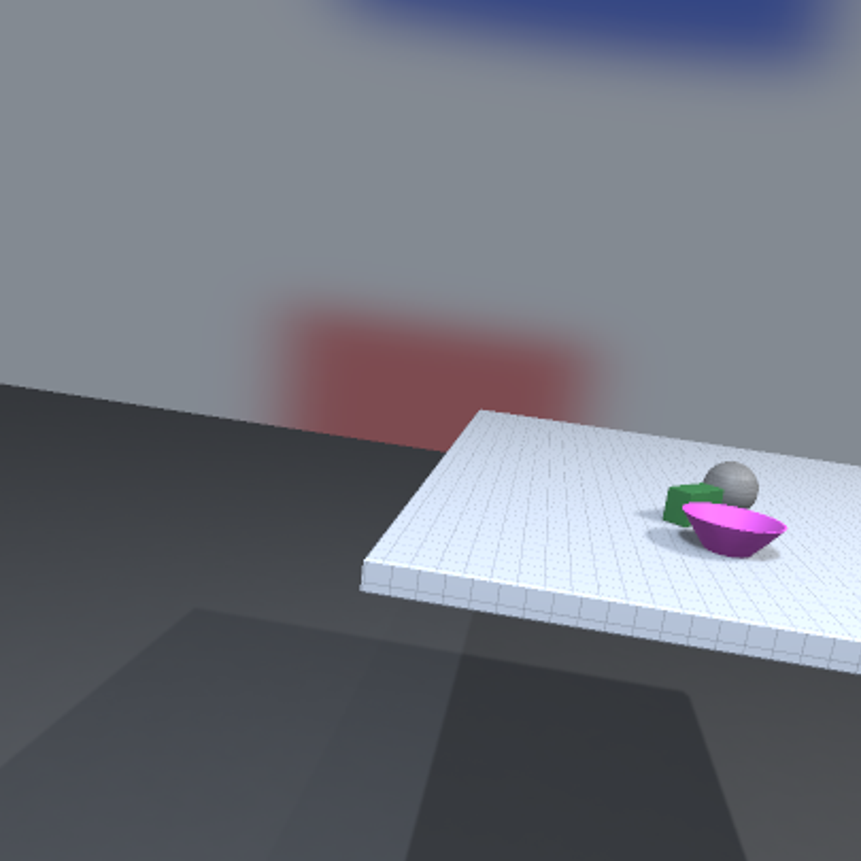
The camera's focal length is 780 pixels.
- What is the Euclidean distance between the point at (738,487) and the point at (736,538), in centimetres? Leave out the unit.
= 19
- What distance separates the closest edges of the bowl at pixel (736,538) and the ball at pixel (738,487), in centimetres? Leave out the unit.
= 9
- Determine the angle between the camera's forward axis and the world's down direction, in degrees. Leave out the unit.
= 80
